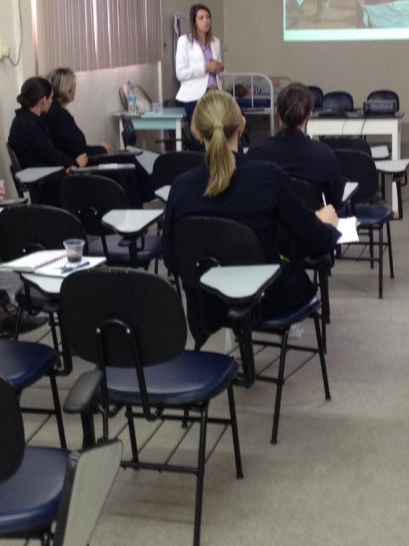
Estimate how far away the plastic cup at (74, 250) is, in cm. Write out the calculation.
Opposite edges: (74, 238), (74, 263)
Real size ≈ 7.8 cm
Apparent size = 263 − 238 = 25 px
Focal length ≈ 880 px
Distance from the camera = focal length × real size ÷ apparent size = 880 × 7.8 ÷ 25 = 274.6 cm
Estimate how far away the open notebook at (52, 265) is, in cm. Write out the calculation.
Opposite edges: (0, 268), (105, 260)
Real size ≈ 32.2 cm
Apparent size = √((105 − 0)² + (268 − 260)²) = 105 px
Distance from the camera = focal length × real size ÷ apparent size = 880 × 32.2 ÷ 105 = 269.9 cm
